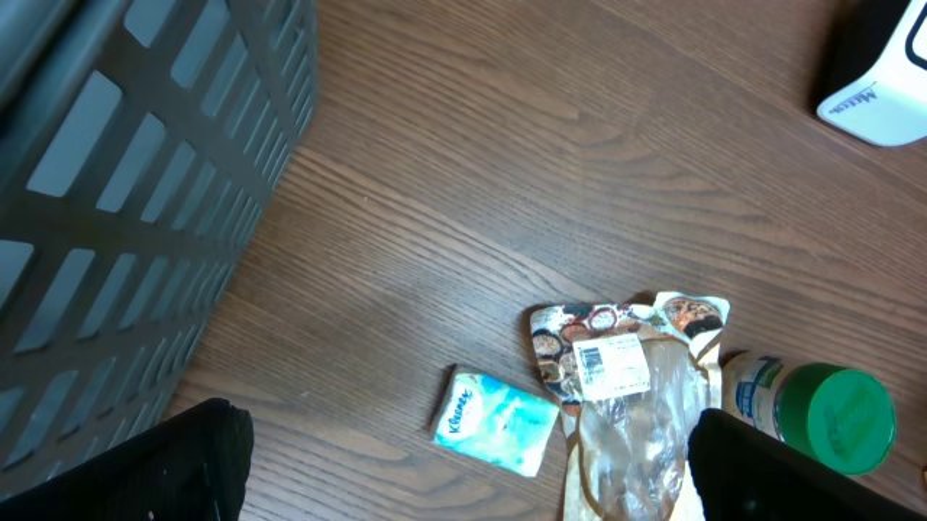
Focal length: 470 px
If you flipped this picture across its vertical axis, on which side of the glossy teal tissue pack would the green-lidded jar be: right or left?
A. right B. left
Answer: B
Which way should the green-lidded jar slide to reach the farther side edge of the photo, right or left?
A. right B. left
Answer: B
